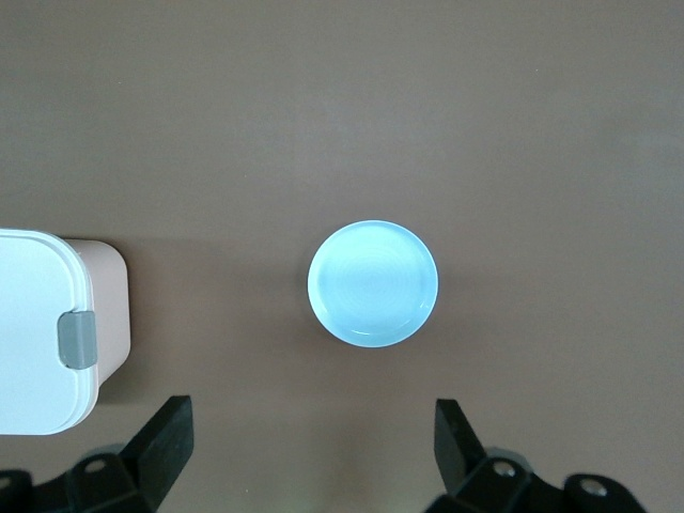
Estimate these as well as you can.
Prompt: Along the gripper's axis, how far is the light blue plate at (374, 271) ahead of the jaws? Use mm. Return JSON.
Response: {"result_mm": 437}

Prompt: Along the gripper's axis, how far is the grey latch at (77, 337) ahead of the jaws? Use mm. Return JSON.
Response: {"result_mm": 284}

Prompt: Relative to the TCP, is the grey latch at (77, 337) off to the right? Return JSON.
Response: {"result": false}

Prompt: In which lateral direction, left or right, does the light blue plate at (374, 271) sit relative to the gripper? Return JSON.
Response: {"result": "right"}

